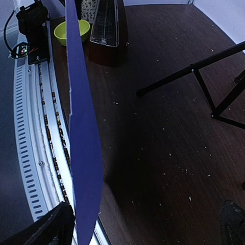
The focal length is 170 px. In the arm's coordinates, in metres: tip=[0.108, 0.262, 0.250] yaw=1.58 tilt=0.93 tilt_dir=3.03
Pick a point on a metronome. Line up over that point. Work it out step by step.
Metronome: pixel (108, 23)
Where the gripper would land: (127, 210)
Offset right in the image ≈ -0.066 m
Offset up in the image ≈ 0.386 m
Image right, in the arm's axes = (cos(yaw), sin(yaw)) = (cos(1.58), sin(1.58)) = (-0.009, 1.000)
Image up, in the arm's axes = (-sin(yaw), cos(yaw)) = (-1.000, -0.009)
Move = offset right · image right + offset up · image up = -0.066 · (-0.009, 1.000) + 0.386 · (-1.000, -0.009) = (-0.385, -0.069) m
New position = tip + move = (0.108, 0.262) + (-0.385, -0.069) = (-0.277, 0.193) m
Distance to move = √((-0.385)² + (-0.069)²) = 0.391 m
Lined up already (within 0.02 m)? 0.391 ≥ 0.02, so no
